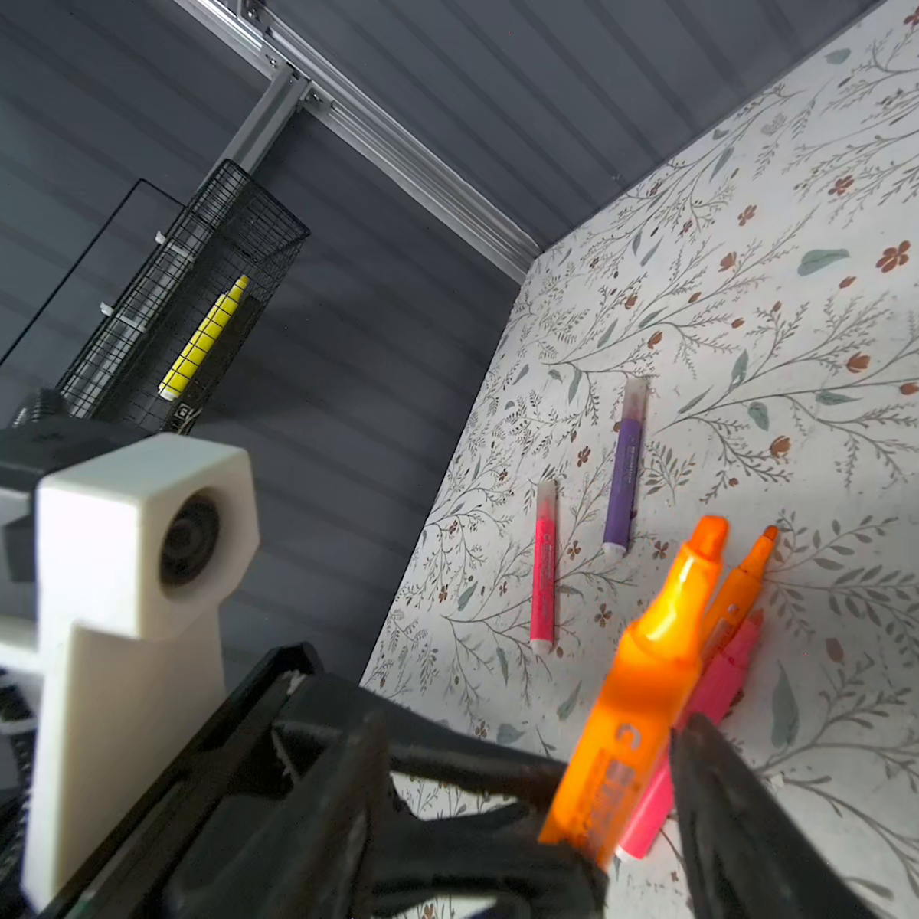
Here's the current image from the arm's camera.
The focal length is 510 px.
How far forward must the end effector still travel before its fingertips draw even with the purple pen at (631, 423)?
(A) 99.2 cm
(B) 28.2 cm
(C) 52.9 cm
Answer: (B) 28.2 cm
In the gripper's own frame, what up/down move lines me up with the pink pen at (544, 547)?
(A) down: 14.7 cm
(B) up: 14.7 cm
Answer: (A) down: 14.7 cm
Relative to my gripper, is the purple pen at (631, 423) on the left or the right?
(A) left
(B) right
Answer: (B) right
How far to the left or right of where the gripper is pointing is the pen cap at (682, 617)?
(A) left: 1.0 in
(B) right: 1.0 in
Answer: (B) right: 1.0 in
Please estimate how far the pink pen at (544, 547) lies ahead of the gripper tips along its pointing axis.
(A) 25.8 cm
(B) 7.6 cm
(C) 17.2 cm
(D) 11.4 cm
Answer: (A) 25.8 cm
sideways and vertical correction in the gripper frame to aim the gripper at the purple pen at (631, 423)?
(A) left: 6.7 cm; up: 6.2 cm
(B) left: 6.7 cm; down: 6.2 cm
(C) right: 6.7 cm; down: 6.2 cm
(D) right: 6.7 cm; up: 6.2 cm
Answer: (C) right: 6.7 cm; down: 6.2 cm
